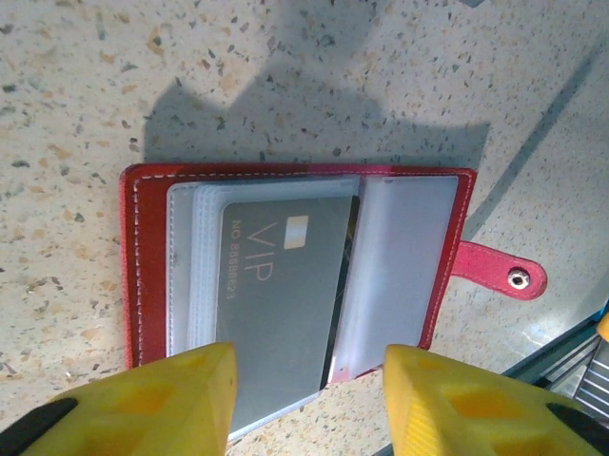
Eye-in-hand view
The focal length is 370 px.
The surface at (216, 184) appears at a camera distance of 9.9 centimetres.
From the camera's viewpoint, the farther of the surface at (373, 262) and the surface at (206, 136) is the surface at (373, 262).
The straight-line distance between the surface at (206, 136) and the surface at (373, 262) is 8.6 centimetres.
The depth of the surface at (132, 178) is 8.9 centimetres.
From the lens, the surface at (23, 408) is about 9.9 centimetres away.
